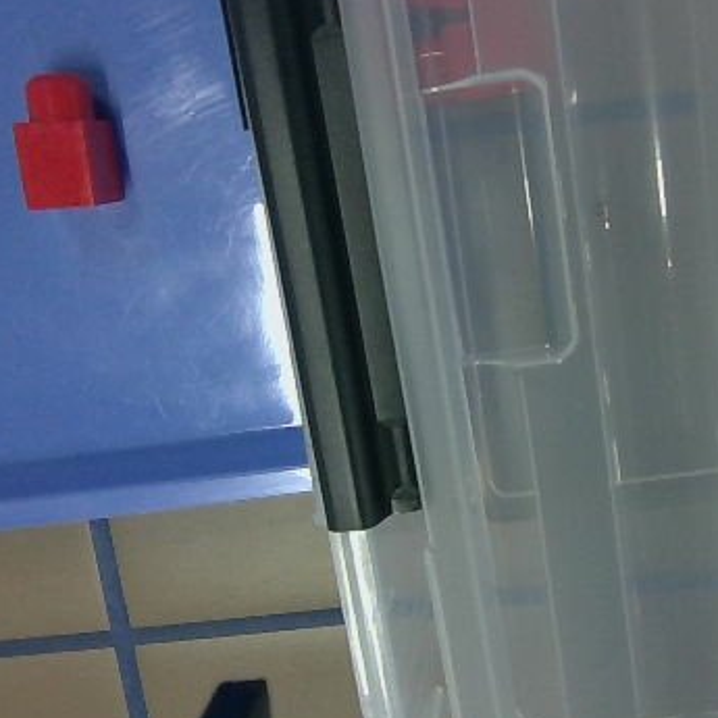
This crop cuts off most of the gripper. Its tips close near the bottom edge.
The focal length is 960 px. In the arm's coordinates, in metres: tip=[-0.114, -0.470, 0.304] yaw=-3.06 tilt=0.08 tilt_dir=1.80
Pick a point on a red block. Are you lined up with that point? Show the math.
Red block: at (65, 144)
Going straight down, the gripper lands at: (506, 351)
Offset right in the picture: about -0.187 m
Offset up in the picture: about 0.100 m
Picture right, in the arm's axes = (cos(yaw), sin(yaw)) = (cos(-3.06), sin(-3.06)) = (-0.997, -0.082)
Picture up, in the arm's axes = (-sin(yaw), cos(yaw)) = (0.082, -0.997)
Move = offset right * picture right + offset up * picture up = -0.187 * (-0.997, -0.082) + 0.100 * (0.082, -0.997) = (0.195, -0.084) m
Goal = tip + move = (-0.114, -0.470) + (0.195, -0.084) = (0.081, -0.554) m
Distance to move = sqrt(0.195^2 + (-0.084)^2) = 0.212 m
Lined up (within 0.02 m)? 0.212 >= 0.02, so no
